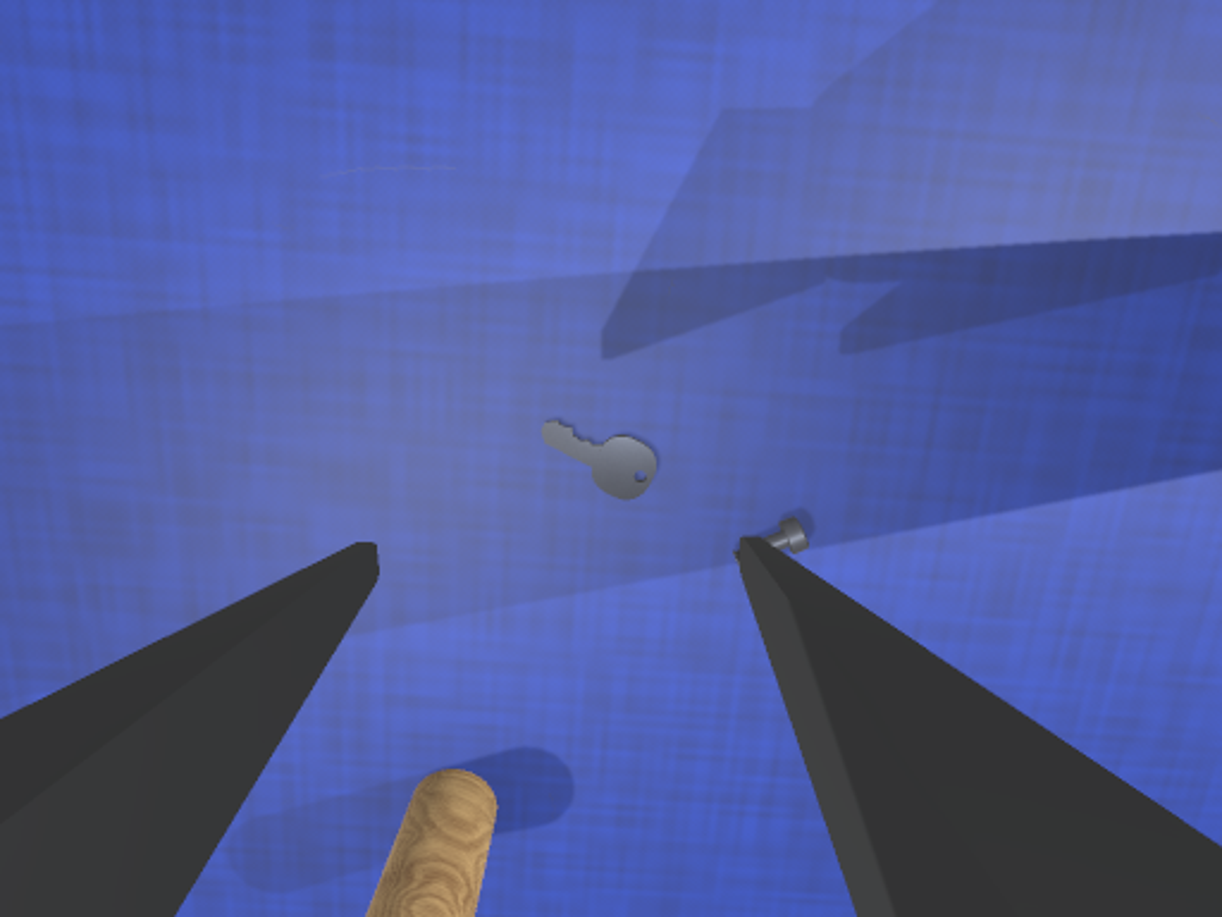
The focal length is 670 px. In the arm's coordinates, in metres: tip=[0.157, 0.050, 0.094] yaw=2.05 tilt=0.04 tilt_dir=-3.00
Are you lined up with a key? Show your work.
Key: at (607, 459)
Going straight down, the gripper lands at: (579, 440)
Gap right in the picture ≈ 0.009 m
Gap up in the picture ≈ -0.007 m
Picture right, in the arm's axes = (cos(yaw), sin(yaw)) = (cos(2.05), sin(2.05)) = (-0.461, 0.887)
Picture up, in the arm's axes = (-sin(yaw), cos(yaw)) = (-0.887, -0.461)
Move = gap right · picture right + gap up · picture up = 0.009 · (-0.461, 0.887) + (-0.007) · (-0.887, -0.461) = (0.002, 0.011) m
Target = tip + move = (0.157, 0.050) + (0.002, 0.011) = (0.159, 0.061) m
Length of the move = √(0.002² + 0.011²) = 0.011 m
Lined up (within 0.02 m)? 0.011 < 0.02, so yes
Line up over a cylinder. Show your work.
Cylinder: at (440, 848)
Going straight down, the gripper lands at: (579, 440)
Gap right in the picture ≈ -0.046 m
Gap up in the picture ≈ -0.120 m
Picture right, in the arm's axes = (cos(yaw), sin(yaw)) = (cos(2.05), sin(2.05)) = (-0.461, 0.887)
Picture up, in the arm's axes = (-sin(yaw), cos(yaw)) = (-0.887, -0.461)
Move = gap right · picture right + gap up · picture up = -0.046 · (-0.461, 0.887) + (-0.120) · (-0.887, -0.461) = (0.128, 0.015) m
Target = tip + move = (0.157, 0.050) + (0.128, 0.015) = (0.285, 0.065) m
Length of the move = √(0.128² + 0.015²) = 0.129 m
Lined up before moving (within 0.02 m)? 0.129 ≥ 0.02, so no
